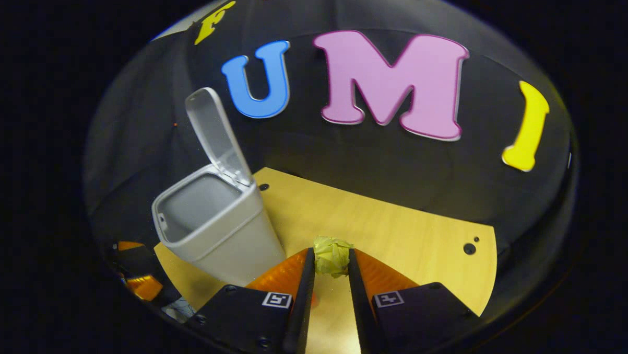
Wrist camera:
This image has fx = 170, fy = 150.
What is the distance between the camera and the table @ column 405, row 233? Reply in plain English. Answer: The depth is 43.7 centimetres.
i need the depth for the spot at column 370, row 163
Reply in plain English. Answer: Looks like 48.7 centimetres.
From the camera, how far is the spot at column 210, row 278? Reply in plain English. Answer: About 31.4 centimetres.
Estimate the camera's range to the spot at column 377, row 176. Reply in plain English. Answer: It's roughly 50.8 centimetres from the lens.
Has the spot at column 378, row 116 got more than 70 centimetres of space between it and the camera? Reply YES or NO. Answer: NO.
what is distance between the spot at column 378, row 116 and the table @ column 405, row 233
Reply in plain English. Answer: About 39.8 centimetres.
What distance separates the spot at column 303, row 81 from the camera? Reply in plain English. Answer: The camera is 39.7 centimetres from the spot at column 303, row 81.
